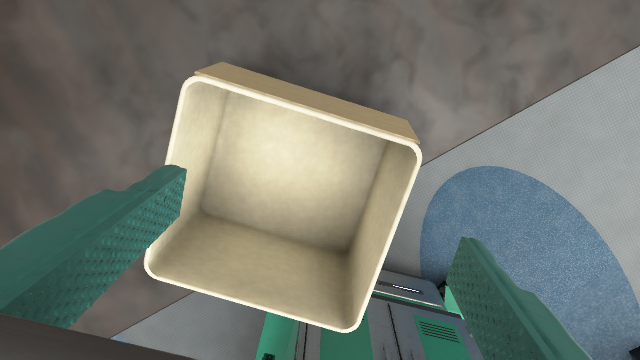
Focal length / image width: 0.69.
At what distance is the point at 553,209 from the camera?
1.231 metres

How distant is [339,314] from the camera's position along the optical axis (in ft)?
0.902

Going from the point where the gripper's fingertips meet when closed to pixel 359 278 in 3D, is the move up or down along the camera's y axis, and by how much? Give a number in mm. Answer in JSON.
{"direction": "down", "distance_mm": 42}

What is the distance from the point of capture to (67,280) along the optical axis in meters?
0.114

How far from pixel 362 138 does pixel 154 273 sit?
17.4cm

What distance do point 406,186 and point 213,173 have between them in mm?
171

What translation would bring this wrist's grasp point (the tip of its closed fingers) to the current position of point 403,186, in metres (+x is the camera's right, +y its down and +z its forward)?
(0.046, -0.018, 0.037)

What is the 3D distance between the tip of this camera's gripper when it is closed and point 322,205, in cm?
14.6

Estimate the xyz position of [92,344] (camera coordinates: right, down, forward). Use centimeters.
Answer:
(-3.7, 2.6, 7.1)

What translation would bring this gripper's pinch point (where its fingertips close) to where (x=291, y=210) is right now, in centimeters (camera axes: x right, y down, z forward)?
(-2.3, 0.3, 14.8)

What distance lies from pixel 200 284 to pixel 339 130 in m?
0.151

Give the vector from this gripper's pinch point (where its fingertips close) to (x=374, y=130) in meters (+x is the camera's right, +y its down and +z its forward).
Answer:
(0.028, -0.047, 0.022)

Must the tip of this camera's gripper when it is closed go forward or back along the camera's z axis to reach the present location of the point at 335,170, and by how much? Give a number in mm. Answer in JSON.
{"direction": "forward", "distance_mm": 138}

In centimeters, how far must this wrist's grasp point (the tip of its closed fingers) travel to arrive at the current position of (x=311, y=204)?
14.7

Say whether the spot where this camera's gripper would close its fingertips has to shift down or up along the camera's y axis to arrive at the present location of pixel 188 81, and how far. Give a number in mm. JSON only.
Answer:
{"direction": "up", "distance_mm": 71}

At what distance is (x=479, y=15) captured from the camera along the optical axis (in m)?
0.315

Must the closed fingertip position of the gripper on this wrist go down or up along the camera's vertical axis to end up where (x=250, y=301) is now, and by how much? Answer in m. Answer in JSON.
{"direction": "down", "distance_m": 0.049}

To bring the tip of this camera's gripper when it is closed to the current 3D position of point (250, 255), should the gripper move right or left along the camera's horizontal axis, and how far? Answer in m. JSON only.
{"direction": "left", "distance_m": 0.049}

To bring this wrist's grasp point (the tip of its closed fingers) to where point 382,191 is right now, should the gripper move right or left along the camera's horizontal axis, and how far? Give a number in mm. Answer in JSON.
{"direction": "right", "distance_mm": 42}

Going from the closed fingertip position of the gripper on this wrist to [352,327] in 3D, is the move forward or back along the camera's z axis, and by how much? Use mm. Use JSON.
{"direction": "forward", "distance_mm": 53}
